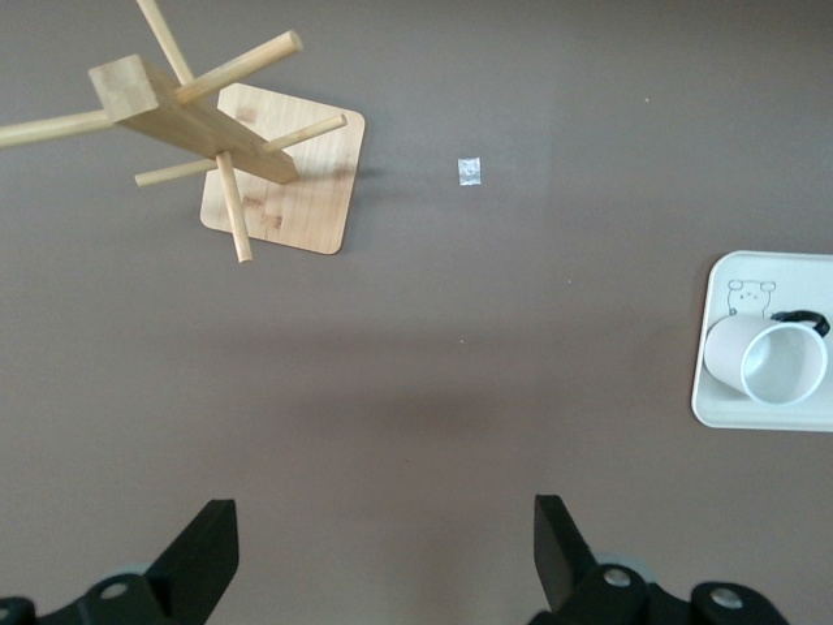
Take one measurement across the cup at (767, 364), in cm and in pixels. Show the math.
True size ≈ 9.9 cm
Edges: (767, 319), (767, 404)
Apparent size = 404 - 319 = 85 px
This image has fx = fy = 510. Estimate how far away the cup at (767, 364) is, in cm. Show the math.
Distance from the camera = focal length · true size / apparent size = 510 · 9.9 / 85 = 59.4 cm
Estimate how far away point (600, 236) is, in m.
0.592
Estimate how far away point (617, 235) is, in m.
0.592
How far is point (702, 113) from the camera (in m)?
0.572
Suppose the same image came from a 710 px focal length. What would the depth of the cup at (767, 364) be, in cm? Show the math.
Distance from the camera = focal length · true size / apparent size = 710 · 9.9 / 85 = 82.7 cm
